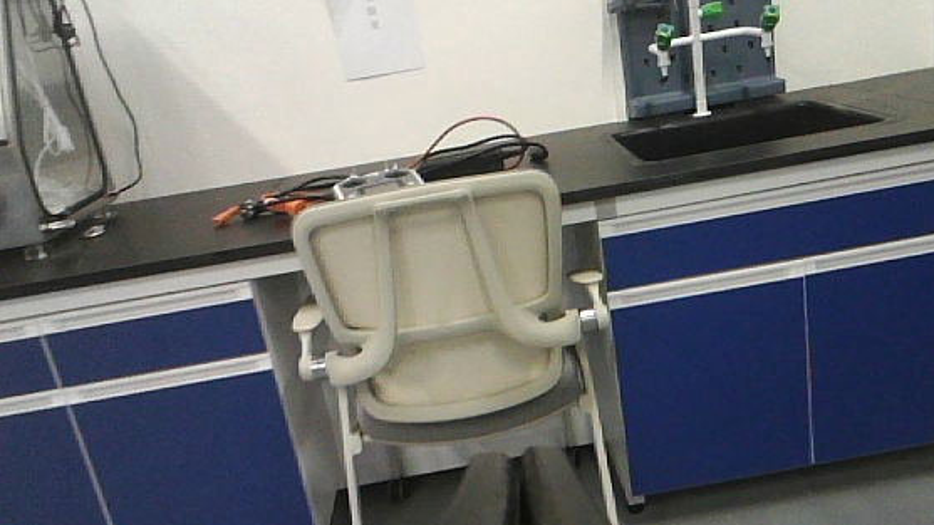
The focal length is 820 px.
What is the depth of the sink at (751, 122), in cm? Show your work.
Physical size ≈ 49.3 cm
Edge pixels: (622, 145), (844, 107)
Size in pixels = √((844 − 622)² + (145 − 107)²) = 225 px
Depth = focal length × physical size ÷ size in pixels = 820 × 49.3 ÷ 225 = 179.7 cm
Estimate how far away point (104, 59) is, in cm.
204.3
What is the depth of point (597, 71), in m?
2.18
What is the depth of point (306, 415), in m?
1.73
